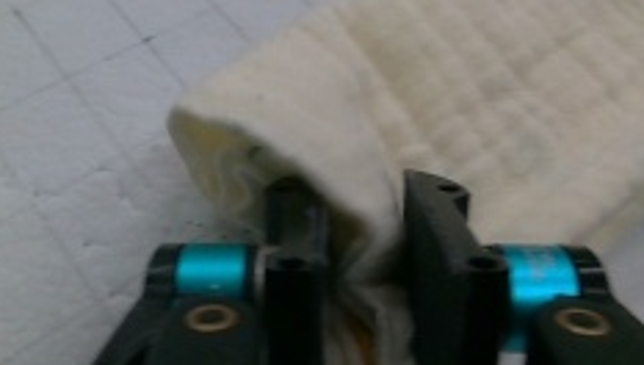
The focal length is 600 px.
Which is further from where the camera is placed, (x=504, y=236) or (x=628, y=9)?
(x=628, y=9)

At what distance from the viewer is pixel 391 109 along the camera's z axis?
0.114m

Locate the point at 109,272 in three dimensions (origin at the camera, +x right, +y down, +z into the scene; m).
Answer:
(-0.039, 0.016, 0.107)

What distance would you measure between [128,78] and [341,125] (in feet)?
0.185

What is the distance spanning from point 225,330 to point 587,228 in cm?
6.9

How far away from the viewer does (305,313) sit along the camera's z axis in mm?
73

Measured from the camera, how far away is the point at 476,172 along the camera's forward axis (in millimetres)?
111

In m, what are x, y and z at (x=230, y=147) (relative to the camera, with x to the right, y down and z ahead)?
(-0.014, -0.005, 0.093)

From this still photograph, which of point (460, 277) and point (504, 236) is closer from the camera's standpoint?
point (460, 277)

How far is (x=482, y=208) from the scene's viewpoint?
107 mm

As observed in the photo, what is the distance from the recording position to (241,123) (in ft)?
0.301

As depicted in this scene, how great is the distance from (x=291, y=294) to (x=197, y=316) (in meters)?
0.012

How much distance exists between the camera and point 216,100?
0.311 feet

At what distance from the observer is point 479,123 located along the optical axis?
11.9cm

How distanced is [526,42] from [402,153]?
0.050 metres

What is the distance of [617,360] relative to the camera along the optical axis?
0.205 feet

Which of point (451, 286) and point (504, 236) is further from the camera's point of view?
point (504, 236)

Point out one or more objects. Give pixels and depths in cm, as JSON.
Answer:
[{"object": "cloth", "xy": [551, 59], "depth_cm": 13.6}]
